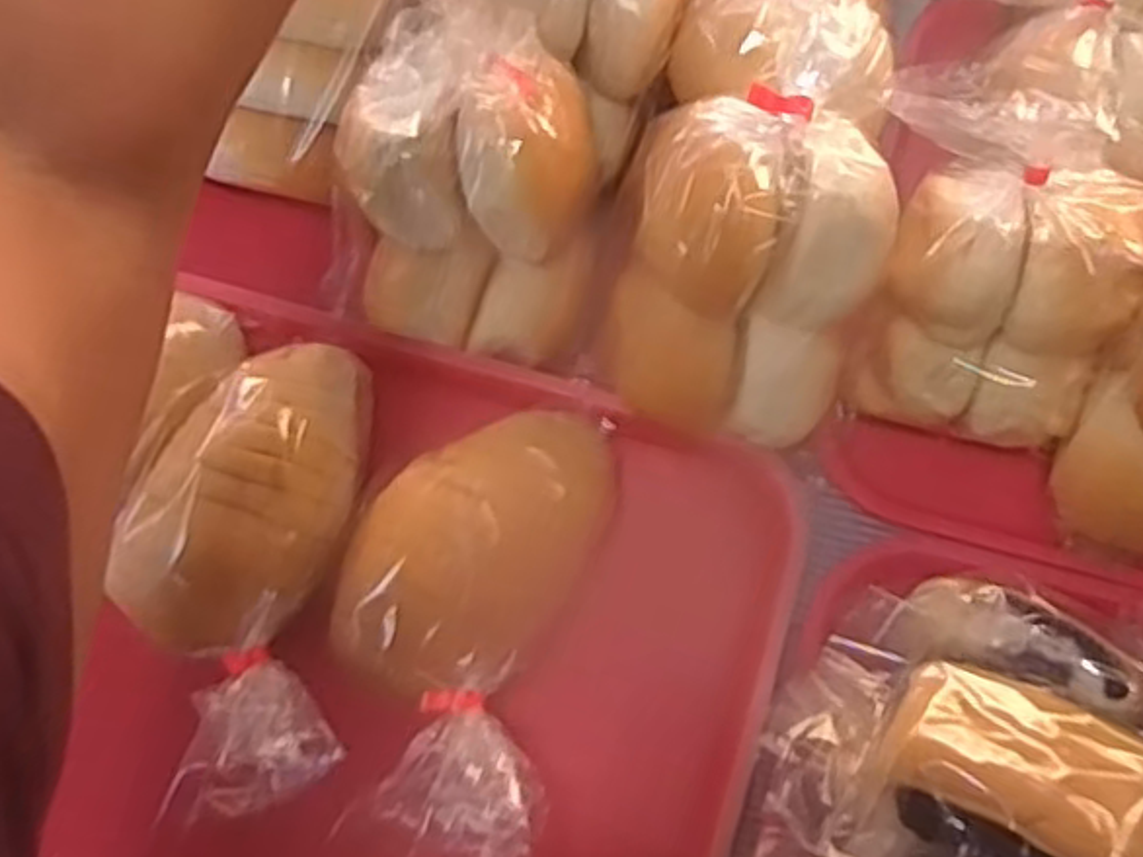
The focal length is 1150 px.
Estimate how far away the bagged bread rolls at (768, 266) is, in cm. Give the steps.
Endpoints: (788, 91), (707, 430)
Actual size ≈ 15.1 cm
Apparent size = sqrt((788 - 707)^2 + (430 - 91)^2) = 349 px
Distance = focal length * actual size / apparent size = 1150 * 15.1 / 349 = 49.8 cm
